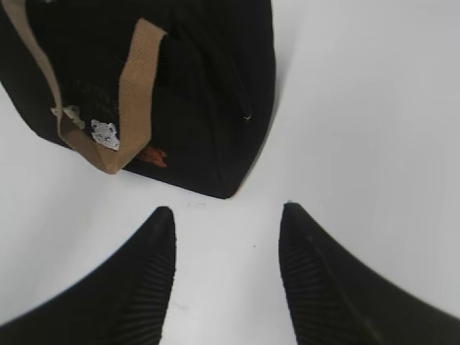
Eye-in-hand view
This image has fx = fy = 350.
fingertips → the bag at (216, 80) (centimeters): 16.1
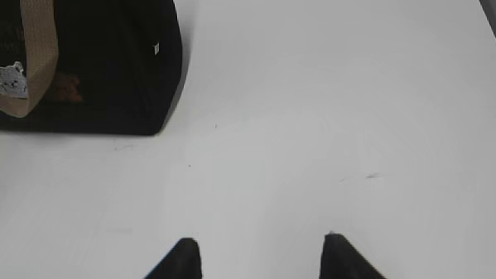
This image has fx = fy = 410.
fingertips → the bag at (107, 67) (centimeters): 31.0
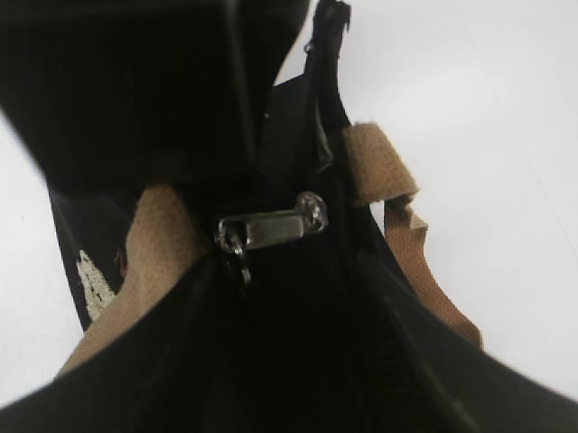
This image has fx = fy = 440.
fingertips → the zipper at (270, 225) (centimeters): 2.5
